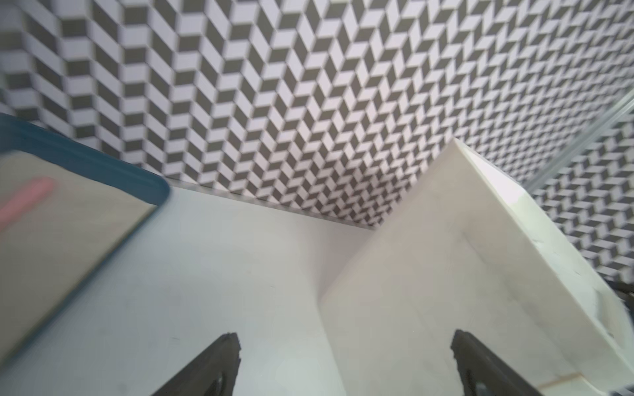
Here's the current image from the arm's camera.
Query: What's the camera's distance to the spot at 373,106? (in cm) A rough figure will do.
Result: ~41 centimetres
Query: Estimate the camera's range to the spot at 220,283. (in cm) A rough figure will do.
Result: ~30 centimetres
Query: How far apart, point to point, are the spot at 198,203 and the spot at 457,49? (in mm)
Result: ~503 millimetres
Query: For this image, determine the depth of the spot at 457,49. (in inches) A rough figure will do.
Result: ~15 inches
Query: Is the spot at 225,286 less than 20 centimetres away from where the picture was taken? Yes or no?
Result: No
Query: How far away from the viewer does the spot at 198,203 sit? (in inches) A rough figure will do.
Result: ~14 inches
